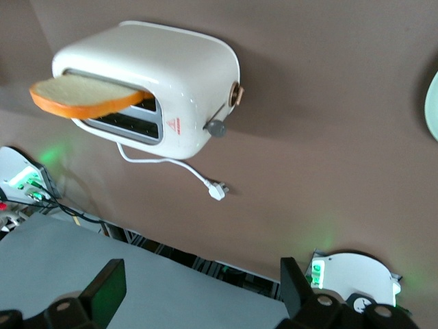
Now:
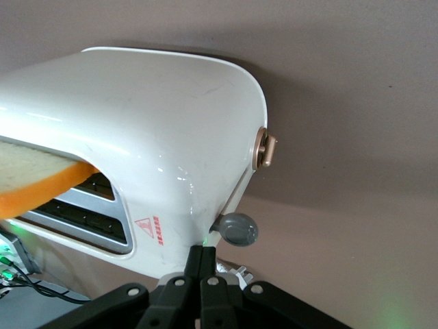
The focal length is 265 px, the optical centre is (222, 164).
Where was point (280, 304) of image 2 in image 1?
on the gripper
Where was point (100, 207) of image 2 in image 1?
[145, 116]
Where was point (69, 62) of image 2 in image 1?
[122, 33]
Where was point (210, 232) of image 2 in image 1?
[203, 129]
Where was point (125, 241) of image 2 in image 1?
[157, 136]
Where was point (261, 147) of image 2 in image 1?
[234, 92]
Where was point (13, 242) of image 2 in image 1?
[40, 171]
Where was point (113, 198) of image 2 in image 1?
[155, 110]
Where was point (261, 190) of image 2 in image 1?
[235, 125]
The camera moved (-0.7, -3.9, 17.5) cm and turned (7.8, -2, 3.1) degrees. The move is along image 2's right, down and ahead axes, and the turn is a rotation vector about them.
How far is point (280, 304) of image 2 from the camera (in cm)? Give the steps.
Match in image 1: it moves with the camera, so can't triangulate
Estimated depth ≈ 9.3 cm
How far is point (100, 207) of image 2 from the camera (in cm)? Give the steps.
Match in image 1: (145, 116)
Lens distortion: small
Corrected for the turn = (145, 116) rotated by (-7.8, 2, -3.1) degrees = (154, 157)
Parallax in x = 154 - 100 = 54 px
Pixels from centre = 154 - 222 = -68 px
Depth = (focal length × move right - pixels from centre × move ahead) / parallax = (265 × (-0.7) - (-68) × 17.5) / 54 = (-185.5 - (-1190)) / 54 = 1004.5 / 54 = 18.6 cm
